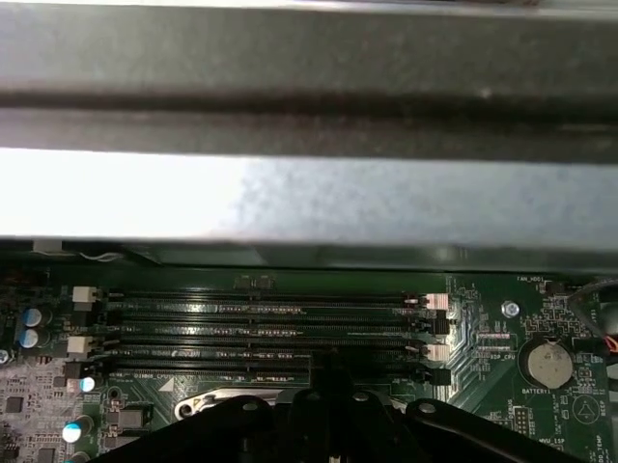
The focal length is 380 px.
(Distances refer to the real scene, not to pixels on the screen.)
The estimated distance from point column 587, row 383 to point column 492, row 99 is 20cm.
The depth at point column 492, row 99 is 3cm.
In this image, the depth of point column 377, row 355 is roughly 17cm.
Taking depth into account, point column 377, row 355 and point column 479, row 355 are 5cm apart.
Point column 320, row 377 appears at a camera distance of 13cm.
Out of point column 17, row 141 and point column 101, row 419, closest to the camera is point column 17, row 141.
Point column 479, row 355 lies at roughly 18cm from the camera.
